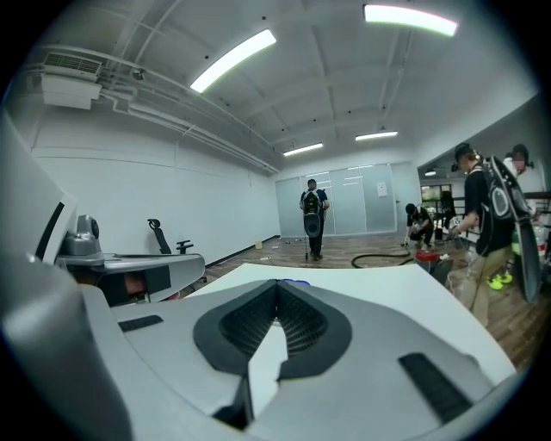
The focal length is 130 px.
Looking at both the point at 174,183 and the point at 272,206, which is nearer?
the point at 174,183

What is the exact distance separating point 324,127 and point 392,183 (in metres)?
2.82

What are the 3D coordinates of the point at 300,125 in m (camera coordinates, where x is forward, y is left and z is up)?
(3.487, -0.718, 2.851)

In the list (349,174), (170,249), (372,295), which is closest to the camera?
(372,295)

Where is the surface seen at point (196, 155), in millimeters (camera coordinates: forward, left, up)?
(2430, 1753, 1365)

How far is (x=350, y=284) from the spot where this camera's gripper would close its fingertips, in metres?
0.43

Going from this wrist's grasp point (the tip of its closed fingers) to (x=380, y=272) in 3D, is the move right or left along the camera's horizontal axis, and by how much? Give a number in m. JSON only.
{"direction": "right", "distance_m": 0.422}

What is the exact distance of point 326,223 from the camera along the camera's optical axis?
14.349 feet

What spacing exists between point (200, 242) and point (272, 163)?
12.549ft

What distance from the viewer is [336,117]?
301.3 cm

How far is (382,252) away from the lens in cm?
217.0

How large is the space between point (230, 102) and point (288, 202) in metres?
3.70

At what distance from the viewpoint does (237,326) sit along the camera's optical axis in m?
0.07

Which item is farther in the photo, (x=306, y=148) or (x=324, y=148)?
(x=324, y=148)

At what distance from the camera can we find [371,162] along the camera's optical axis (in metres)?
3.58

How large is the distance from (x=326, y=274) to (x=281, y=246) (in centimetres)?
329.9

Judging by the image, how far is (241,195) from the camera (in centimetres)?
363.8

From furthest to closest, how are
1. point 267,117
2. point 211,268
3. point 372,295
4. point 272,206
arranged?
point 272,206 > point 267,117 > point 211,268 > point 372,295

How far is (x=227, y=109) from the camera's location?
8.069 feet

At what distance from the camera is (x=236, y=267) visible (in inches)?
97.93

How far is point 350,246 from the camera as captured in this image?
115.18 inches

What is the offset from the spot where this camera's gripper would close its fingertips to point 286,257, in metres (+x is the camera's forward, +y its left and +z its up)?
(2.727, -0.220, -0.829)

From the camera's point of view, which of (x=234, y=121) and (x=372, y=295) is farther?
(x=234, y=121)

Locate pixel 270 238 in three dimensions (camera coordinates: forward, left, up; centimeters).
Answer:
(477.6, 22.2, -75.9)

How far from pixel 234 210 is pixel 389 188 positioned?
4859mm

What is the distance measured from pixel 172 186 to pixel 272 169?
11.007 ft

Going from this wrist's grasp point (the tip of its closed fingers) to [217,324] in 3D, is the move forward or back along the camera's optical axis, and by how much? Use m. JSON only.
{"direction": "back", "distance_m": 0.052}
